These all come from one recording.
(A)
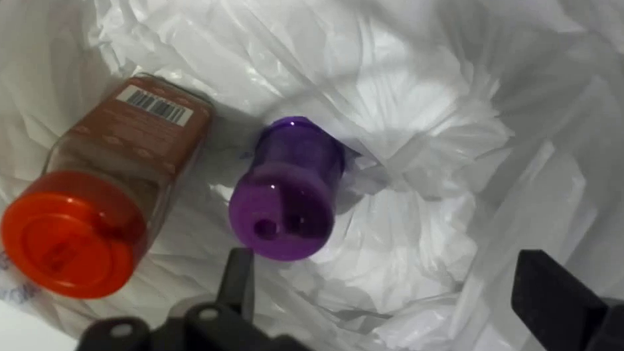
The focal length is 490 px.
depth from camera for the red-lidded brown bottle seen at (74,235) 0.149 meters or so.
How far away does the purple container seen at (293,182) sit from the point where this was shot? Approximately 0.192 meters.
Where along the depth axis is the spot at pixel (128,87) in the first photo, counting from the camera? The depth is 0.211 meters.
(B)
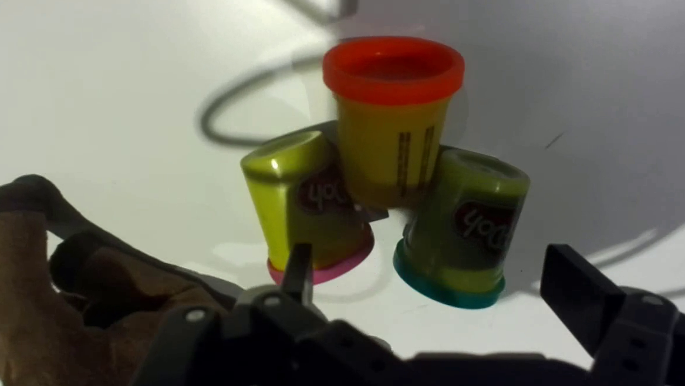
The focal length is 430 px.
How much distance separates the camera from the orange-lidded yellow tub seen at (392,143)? I'd estimate 0.156 meters.
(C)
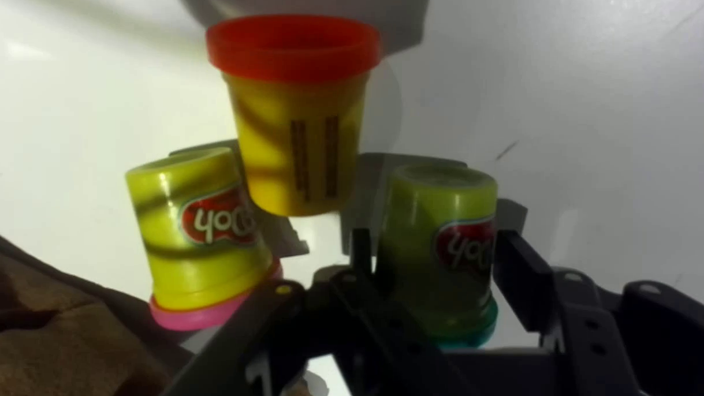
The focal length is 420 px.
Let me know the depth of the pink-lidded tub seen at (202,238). 0.137 meters, roughly.
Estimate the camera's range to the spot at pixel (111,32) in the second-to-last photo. Estimated at 0.189 meters.
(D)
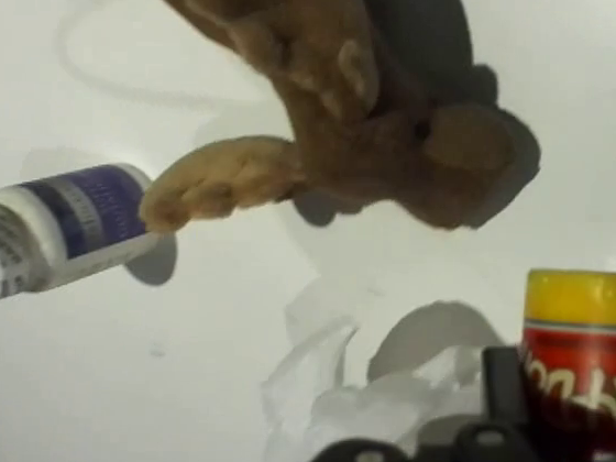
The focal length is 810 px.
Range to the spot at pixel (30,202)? It's 0.361 meters away.
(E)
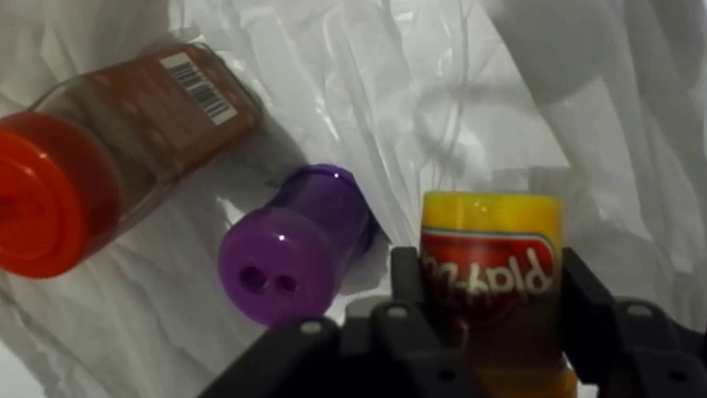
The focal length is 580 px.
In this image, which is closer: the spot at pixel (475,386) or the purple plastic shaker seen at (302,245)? That would be the spot at pixel (475,386).
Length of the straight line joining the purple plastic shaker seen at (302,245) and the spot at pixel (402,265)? About 0.053 meters, straight-line.
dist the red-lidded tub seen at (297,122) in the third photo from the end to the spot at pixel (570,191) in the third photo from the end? ~0.114 meters
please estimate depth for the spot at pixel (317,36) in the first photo About 0.212 meters from the camera.
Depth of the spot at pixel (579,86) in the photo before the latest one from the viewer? About 0.268 meters from the camera.
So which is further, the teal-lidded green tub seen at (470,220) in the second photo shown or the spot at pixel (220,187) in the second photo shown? The spot at pixel (220,187) in the second photo shown, it's more distant.
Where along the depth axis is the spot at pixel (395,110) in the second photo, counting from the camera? Approximately 0.146 meters.
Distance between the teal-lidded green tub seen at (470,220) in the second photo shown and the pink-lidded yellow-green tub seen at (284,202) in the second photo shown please Straight line: 0.075 meters.
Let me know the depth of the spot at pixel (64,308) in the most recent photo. I'd say 0.198 meters.
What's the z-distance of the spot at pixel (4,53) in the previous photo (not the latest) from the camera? 0.442 meters from the camera.
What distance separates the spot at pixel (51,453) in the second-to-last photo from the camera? 0.531 meters.
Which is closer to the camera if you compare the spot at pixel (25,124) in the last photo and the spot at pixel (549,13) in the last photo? The spot at pixel (25,124) in the last photo is the nearer one.
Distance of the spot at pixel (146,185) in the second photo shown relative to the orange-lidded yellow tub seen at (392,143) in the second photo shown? Somewhere around 0.139 meters.
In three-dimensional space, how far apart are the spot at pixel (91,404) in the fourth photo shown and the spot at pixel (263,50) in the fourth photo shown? About 0.311 meters apart.
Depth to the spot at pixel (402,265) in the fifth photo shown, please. Roughly 0.151 meters.
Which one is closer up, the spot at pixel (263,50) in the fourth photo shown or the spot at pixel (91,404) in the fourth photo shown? Looks like the spot at pixel (263,50) in the fourth photo shown.
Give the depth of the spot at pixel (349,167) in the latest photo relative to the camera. Somewhere near 0.237 meters.
